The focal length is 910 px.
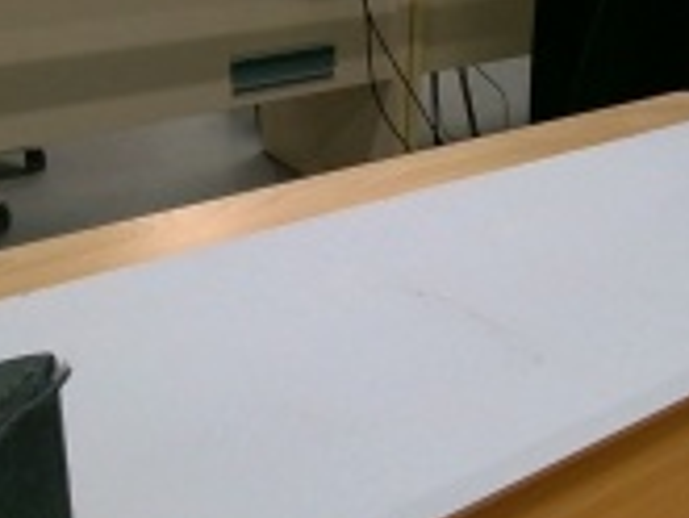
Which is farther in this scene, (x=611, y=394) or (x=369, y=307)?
(x=369, y=307)

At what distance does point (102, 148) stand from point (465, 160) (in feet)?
5.93

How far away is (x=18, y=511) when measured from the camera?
0.264 feet

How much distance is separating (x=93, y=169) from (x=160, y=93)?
0.71 meters

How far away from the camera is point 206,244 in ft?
1.61

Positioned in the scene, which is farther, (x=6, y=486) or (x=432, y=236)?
(x=432, y=236)

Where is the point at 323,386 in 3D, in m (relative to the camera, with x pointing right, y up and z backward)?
(-0.008, -0.049, -0.345)

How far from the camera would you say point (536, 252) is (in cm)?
45.1

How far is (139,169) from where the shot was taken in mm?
2148

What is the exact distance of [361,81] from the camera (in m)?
1.70

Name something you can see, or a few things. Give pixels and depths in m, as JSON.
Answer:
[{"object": "white worktop", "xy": [327, 365], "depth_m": 0.359}]

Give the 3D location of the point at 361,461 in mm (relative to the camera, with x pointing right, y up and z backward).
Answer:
(6, -69, -305)

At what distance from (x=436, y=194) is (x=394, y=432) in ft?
0.74

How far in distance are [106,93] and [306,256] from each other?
1.10 metres

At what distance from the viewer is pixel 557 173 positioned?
0.55 meters

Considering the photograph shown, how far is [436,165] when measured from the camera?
60.8cm

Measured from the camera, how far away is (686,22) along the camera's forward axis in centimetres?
142.7

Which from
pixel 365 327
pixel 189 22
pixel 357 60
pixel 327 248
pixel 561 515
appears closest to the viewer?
pixel 561 515
